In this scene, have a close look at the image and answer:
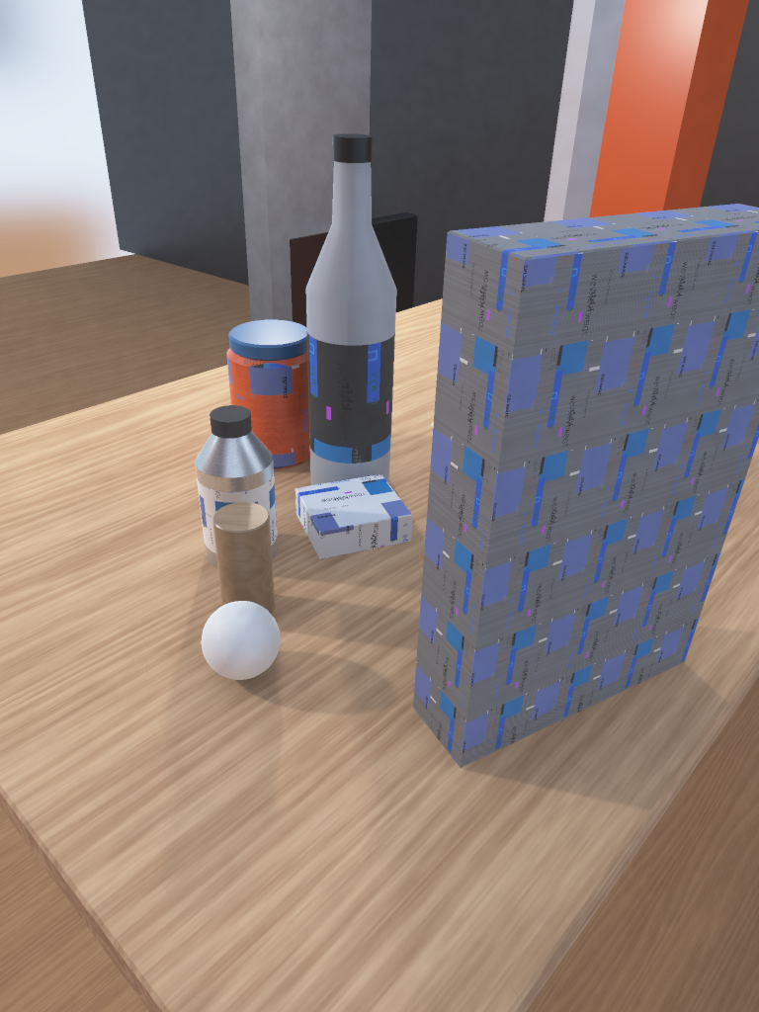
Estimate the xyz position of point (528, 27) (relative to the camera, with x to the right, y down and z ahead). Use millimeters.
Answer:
(593, -1908, 2950)

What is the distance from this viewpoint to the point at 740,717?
1679mm

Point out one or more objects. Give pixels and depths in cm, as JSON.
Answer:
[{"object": "bottle", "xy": [233, 472], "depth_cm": 54.5}, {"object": "jar", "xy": [273, 385], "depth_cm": 68.2}]

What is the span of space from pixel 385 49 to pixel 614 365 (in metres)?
3.65

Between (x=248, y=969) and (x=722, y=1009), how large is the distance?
3.851 ft

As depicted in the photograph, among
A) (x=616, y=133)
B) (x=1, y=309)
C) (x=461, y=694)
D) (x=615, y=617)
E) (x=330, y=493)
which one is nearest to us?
(x=461, y=694)

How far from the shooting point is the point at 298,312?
180.9 cm

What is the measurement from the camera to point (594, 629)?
434 mm

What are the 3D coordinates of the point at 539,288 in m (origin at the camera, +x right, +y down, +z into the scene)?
(0.063, -0.086, 0.291)

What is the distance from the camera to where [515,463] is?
332 millimetres

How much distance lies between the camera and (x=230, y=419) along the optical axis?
540 millimetres

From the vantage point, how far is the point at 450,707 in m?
0.43

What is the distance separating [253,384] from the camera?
26.88 inches

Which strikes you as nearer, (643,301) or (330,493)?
(643,301)

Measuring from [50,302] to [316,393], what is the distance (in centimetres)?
408.4

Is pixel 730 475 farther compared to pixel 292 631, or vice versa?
pixel 292 631

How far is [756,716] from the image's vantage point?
66.35 inches

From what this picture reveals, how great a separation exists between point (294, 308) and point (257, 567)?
4.547 ft
